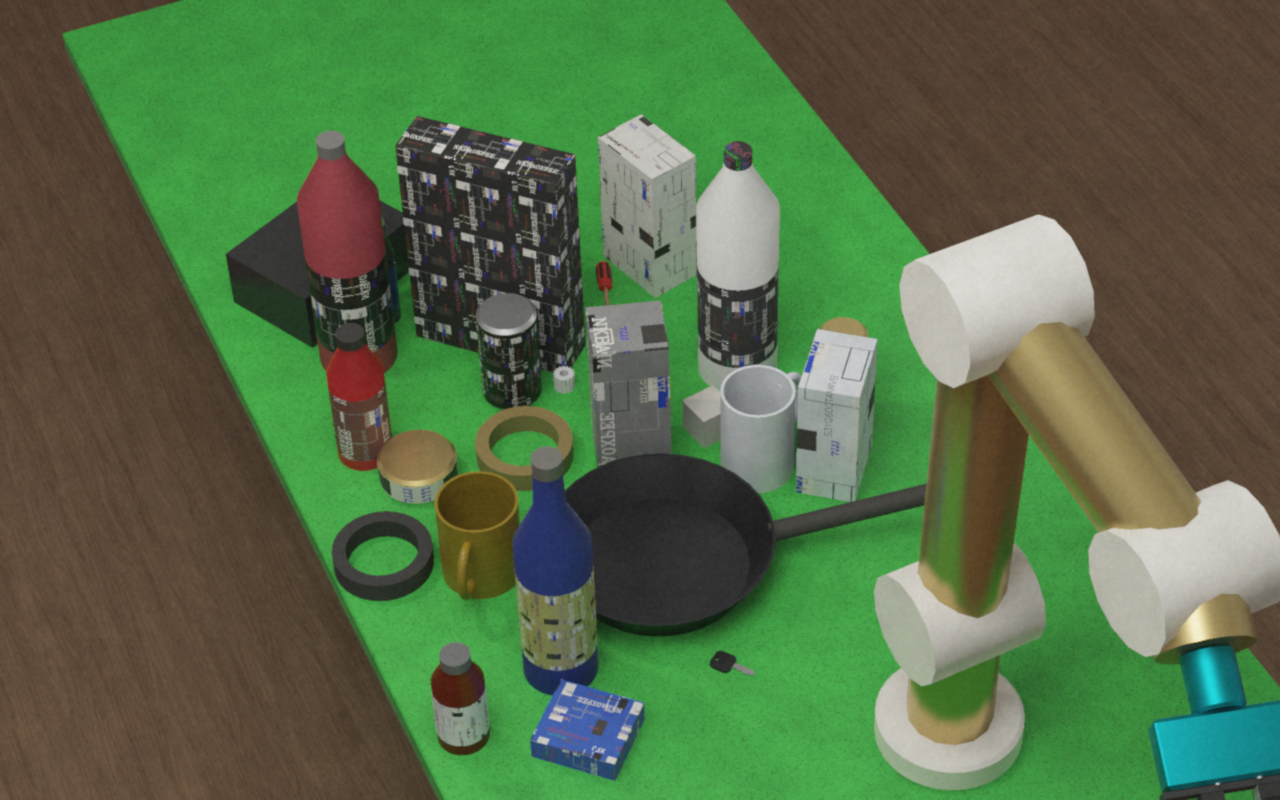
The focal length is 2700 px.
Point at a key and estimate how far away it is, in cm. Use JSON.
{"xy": [727, 663], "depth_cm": 270.7}
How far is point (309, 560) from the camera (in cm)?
393.8
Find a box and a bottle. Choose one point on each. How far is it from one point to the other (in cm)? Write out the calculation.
Box: at (587, 730), depth ≈ 261.9 cm
Bottle: at (737, 269), depth ≈ 285.6 cm
Difference in the image plane ≈ 48.4 cm
Depth difference = 285.6 − 261.9 = 23.7 cm
Straight-line distance = √(difference in the image plane² + depth difference²) = √(48.4² + 23.7²) = 53.9 cm
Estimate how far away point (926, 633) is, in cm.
244.5
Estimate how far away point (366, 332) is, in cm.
296.6
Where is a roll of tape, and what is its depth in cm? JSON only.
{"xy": [515, 424], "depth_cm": 294.2}
